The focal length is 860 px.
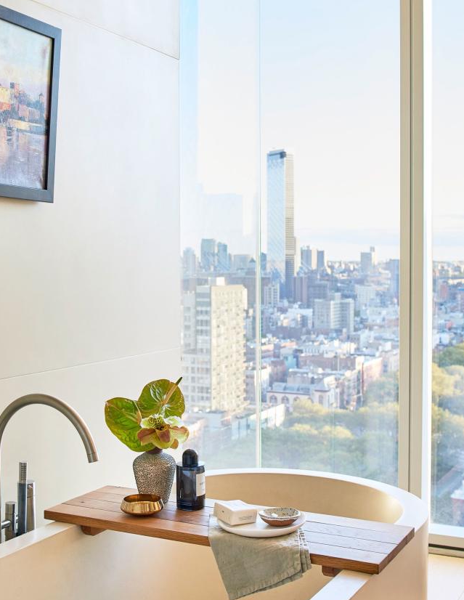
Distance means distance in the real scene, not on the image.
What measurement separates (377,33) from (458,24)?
331mm

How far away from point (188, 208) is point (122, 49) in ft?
3.20

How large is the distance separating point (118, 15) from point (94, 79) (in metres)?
0.25

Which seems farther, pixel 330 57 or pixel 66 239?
pixel 330 57

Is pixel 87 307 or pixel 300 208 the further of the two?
pixel 300 208

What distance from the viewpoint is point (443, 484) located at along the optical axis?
3590 mm

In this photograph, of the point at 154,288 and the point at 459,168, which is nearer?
the point at 154,288

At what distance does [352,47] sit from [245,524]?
96.8 inches

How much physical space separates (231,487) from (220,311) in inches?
44.0

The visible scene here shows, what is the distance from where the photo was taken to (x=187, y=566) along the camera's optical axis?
7.42ft

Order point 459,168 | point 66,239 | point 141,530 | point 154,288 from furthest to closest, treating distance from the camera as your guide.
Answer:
point 459,168
point 154,288
point 66,239
point 141,530

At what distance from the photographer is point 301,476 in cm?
251

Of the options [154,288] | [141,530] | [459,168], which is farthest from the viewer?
[459,168]

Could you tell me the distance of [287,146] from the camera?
3794 millimetres

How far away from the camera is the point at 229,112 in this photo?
3515 millimetres

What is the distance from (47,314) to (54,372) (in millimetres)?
157

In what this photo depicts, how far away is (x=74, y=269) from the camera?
90.1 inches

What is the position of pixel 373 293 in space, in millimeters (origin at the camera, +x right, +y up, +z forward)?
(598, 30, 3656)

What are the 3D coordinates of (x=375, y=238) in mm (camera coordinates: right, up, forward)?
(608, 261, 3651)

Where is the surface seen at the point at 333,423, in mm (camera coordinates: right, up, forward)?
(437, -529, 3740)

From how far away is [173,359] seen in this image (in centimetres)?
279

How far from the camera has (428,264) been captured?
3572mm

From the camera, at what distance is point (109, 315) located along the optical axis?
2.45 m
